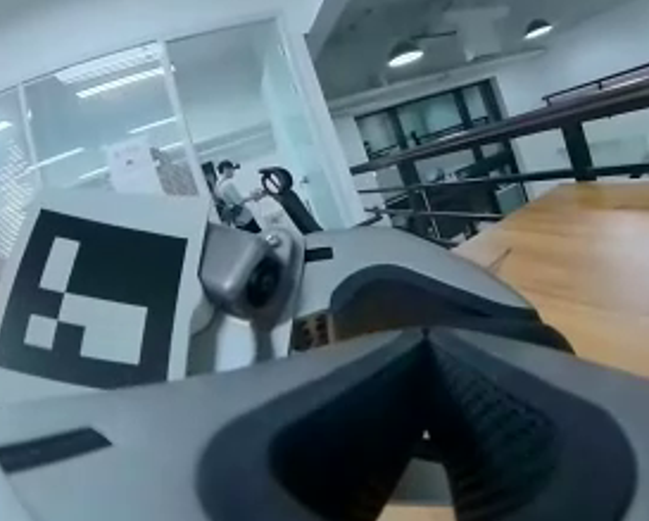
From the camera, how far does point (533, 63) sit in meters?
4.74

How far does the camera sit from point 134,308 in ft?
0.38

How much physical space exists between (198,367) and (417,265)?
0.306 ft

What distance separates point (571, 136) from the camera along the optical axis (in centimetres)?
87.6

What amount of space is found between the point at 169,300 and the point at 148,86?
10.792ft

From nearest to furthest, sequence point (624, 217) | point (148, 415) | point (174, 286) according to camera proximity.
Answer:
point (148, 415) < point (174, 286) < point (624, 217)

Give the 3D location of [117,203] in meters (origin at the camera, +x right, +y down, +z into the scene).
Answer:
(-0.074, -0.017, 0.127)

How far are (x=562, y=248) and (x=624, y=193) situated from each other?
254 millimetres

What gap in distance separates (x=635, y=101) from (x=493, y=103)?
531.7cm

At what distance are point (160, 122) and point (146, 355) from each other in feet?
10.77

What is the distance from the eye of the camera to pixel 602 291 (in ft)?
1.31

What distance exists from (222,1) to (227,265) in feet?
10.01

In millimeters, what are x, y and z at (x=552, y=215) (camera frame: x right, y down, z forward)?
(501, -78, 693)

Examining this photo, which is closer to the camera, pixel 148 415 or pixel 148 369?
pixel 148 415

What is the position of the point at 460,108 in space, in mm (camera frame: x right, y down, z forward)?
(2126, -2392, 5097)

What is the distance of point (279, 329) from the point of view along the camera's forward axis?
0.14 m

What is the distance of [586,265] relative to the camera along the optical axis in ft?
1.55

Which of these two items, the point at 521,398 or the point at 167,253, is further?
the point at 167,253

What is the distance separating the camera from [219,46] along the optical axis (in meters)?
2.71

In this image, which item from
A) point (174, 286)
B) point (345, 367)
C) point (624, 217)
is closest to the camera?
point (345, 367)

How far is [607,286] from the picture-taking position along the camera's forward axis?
1.314 ft

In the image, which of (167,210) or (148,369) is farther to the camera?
(167,210)

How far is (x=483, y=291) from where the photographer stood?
14.9 centimetres
